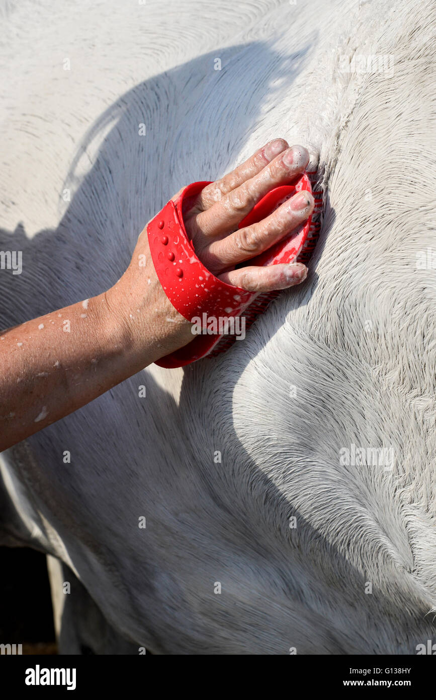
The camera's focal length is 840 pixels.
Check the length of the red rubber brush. 15.5 cm.
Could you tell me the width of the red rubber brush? 9.2 cm.
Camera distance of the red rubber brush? 53.2 cm.
